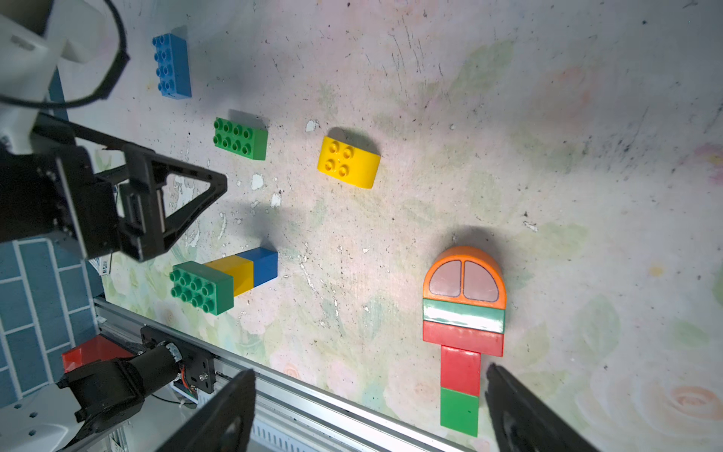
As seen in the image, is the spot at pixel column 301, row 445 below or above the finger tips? Below
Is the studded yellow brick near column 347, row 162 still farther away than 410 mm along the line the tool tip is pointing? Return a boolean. False
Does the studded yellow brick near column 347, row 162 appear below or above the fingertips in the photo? Above
